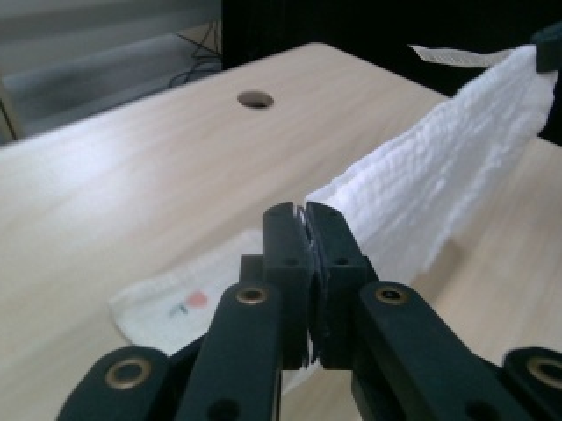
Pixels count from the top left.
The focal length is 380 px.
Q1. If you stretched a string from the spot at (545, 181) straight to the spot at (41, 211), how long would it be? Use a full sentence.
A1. The Euclidean distance from the spot at (545, 181) to the spot at (41, 211) measures 0.539 m.

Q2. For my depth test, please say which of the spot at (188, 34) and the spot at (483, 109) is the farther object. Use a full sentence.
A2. Of the spot at (188, 34) and the spot at (483, 109), the more remote from the camera is the spot at (188, 34).

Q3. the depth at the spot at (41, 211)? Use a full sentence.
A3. Relative to the camera, the spot at (41, 211) sits at a depth of 0.319 m.

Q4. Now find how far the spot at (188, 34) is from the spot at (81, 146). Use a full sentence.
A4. distance from the spot at (81, 146) to the spot at (188, 34) is roughly 2.010 m

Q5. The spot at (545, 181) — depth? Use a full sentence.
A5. The camera is separated from the spot at (545, 181) by 0.460 m.

